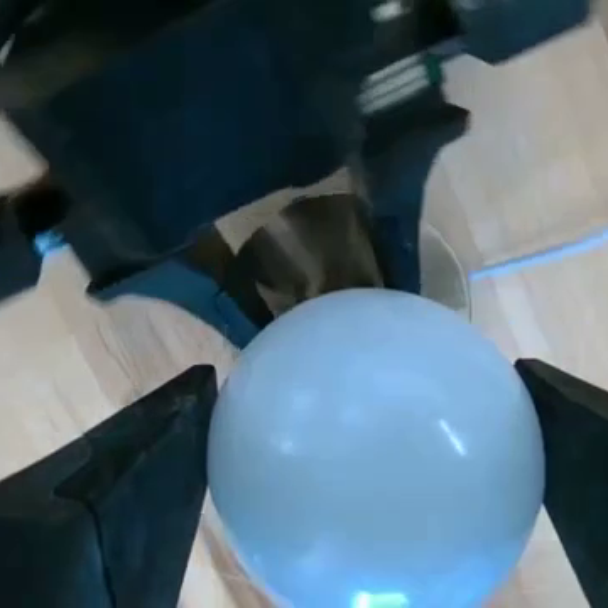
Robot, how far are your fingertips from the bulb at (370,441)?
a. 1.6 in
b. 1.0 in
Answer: b
